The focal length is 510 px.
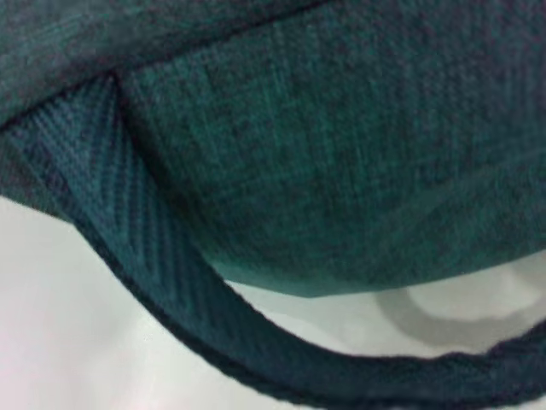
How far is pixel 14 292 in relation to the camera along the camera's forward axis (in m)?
0.250

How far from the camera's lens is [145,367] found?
228mm

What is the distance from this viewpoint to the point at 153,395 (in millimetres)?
224

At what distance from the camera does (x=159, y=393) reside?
22.3cm

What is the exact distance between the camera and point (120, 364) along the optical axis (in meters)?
0.231

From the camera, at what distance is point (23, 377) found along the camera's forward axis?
23.6 cm

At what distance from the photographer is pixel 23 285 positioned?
9.88 inches

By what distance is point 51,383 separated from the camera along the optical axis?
0.233 meters
